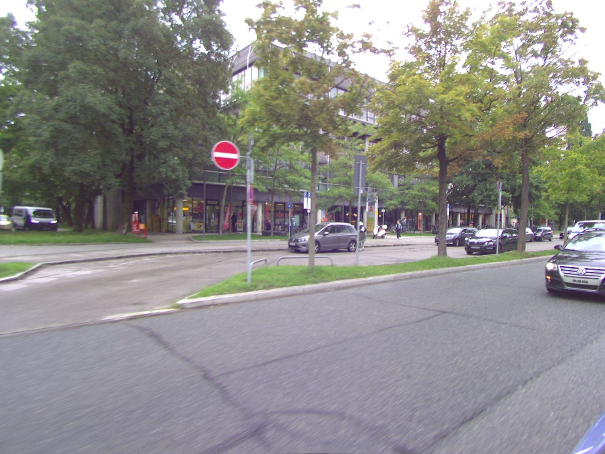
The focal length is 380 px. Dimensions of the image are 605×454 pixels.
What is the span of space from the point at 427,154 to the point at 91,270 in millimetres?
12059

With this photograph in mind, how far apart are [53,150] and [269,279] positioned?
13215 mm

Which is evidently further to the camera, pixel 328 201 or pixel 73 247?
pixel 328 201

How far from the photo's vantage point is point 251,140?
998 cm

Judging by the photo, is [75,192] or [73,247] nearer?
[73,247]

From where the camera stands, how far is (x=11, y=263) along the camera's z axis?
10.5 m

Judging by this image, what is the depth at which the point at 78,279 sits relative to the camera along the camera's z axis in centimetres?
989

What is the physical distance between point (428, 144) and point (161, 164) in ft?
40.8

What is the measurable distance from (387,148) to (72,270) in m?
11.0

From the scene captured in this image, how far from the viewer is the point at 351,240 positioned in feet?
68.9

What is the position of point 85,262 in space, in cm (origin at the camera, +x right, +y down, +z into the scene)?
(-739, 118, 1315)

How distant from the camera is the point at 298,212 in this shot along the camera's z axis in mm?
43721

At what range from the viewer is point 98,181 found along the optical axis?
17840mm

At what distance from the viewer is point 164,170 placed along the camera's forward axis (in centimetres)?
1814

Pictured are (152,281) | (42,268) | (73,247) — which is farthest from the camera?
(73,247)

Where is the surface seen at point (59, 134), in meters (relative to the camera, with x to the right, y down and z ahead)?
(-9.53, -3.50, 15.16)

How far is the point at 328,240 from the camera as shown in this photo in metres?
20.0

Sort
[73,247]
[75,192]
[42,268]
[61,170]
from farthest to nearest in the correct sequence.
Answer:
[75,192]
[61,170]
[73,247]
[42,268]

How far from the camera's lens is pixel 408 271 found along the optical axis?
37.8 feet

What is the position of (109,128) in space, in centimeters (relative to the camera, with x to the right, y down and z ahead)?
(-844, -415, 1678)

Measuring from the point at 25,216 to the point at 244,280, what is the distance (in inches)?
1223

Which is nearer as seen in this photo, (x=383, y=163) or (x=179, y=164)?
(x=383, y=163)

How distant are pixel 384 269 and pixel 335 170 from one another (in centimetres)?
2181
